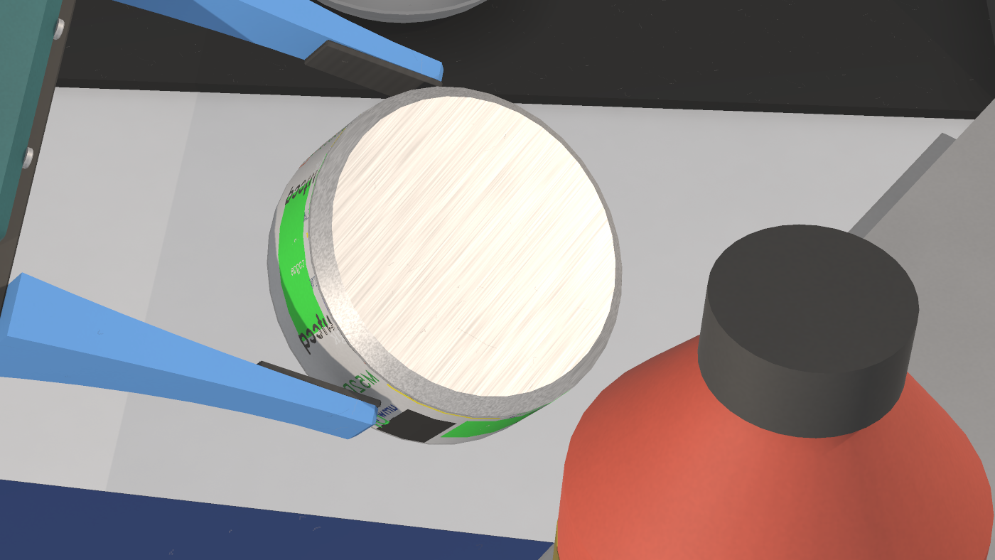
> Estimate the distance from the camera to the can located at [445, 264]. Give it in meters.
0.88
> camera to the spot at pixel [558, 499] distance pls
Give it in meters.
1.99
> please estimate depth for the spot at pixel [790, 82]
Give it in meters.
2.25
> how far is the can located at [445, 264] from the spot at pixel [558, 499] in real life
Give it in meters.
1.12
